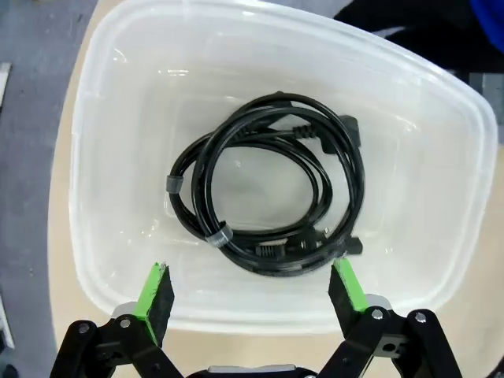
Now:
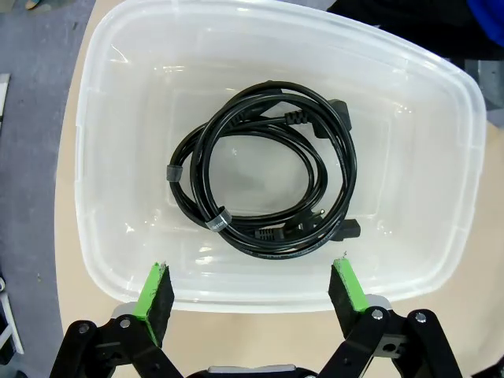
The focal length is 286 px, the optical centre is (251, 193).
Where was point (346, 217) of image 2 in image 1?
[351, 237]
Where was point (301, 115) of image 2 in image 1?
[309, 129]
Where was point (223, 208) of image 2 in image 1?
[224, 223]
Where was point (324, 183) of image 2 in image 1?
[328, 200]
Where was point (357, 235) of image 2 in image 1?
[359, 252]
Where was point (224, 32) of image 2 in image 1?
[236, 38]
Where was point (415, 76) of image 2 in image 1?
[429, 96]
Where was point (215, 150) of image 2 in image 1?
[218, 162]
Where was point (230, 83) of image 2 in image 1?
[238, 91]
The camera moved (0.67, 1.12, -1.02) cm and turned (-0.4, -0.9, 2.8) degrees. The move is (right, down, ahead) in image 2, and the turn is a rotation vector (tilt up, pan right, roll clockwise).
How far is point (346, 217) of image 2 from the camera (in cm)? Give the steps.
In image 1: (351, 237)
Lens distortion: too large to triangulate
Estimated depth ≈ 31.2 cm
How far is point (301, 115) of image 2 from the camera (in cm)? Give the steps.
In image 1: (309, 129)
Lens distortion: small
Corrected for the turn = (309, 129) rotated by (0.4, 0.9, -2.8) degrees = (311, 124)
Parallax in x = 311 − 301 = 10 px
Pixels from centre = 311 − 251 = 60 px
Depth = (focal length × move right − pixels from centre × move ahead) / parallax = (286 × 0.67 − 60 × (-1.02)) / 10 = (191.62 − (-61.2)) / 10 = 252.82 / 10 = 25.3 cm
